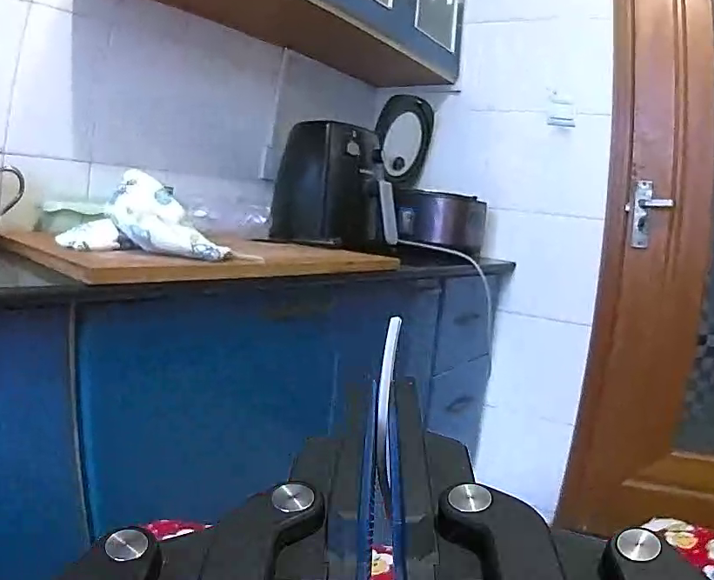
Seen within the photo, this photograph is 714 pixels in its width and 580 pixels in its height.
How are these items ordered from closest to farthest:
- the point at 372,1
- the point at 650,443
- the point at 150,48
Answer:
1. the point at 150,48
2. the point at 372,1
3. the point at 650,443

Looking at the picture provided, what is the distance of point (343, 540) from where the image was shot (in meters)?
0.077

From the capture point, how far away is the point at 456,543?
7.8 centimetres

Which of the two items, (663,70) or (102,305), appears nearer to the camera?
(102,305)

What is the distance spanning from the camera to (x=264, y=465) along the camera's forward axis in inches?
31.45

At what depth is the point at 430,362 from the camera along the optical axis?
4.006ft

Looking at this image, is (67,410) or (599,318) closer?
(67,410)

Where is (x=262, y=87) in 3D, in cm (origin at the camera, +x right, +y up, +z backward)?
(-25.3, 52.4, -131.9)

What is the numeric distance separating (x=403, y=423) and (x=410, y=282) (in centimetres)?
98.4

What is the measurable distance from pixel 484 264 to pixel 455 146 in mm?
437

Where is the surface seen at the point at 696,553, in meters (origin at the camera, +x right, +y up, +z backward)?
(0.330, -0.271, -0.410)

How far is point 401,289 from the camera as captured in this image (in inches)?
41.57

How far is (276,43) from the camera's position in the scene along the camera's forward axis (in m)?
1.308

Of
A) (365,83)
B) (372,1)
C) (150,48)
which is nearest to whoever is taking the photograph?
(150,48)

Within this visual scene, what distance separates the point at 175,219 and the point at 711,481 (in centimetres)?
146.0

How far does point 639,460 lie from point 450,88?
1.255 metres

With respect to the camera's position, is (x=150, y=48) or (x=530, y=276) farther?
(x=530, y=276)

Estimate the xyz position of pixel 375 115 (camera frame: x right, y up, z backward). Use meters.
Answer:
(0.057, 0.578, -1.718)

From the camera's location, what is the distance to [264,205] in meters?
1.410

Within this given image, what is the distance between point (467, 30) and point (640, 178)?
724 millimetres

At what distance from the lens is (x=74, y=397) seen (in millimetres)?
525

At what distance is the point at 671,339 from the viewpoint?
1.245m

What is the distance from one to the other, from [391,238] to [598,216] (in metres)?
0.629
